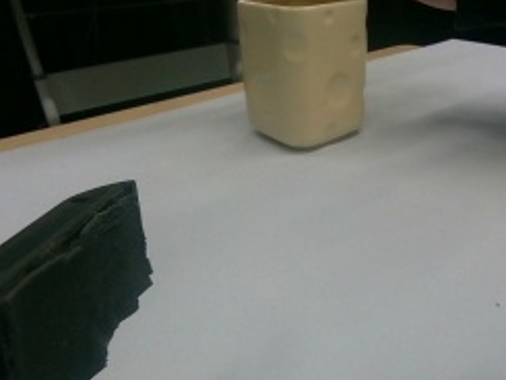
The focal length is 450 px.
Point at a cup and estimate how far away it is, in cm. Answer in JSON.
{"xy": [302, 27], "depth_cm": 32.0}
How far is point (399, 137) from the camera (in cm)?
39.2
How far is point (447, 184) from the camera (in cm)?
31.7
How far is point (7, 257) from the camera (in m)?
0.07
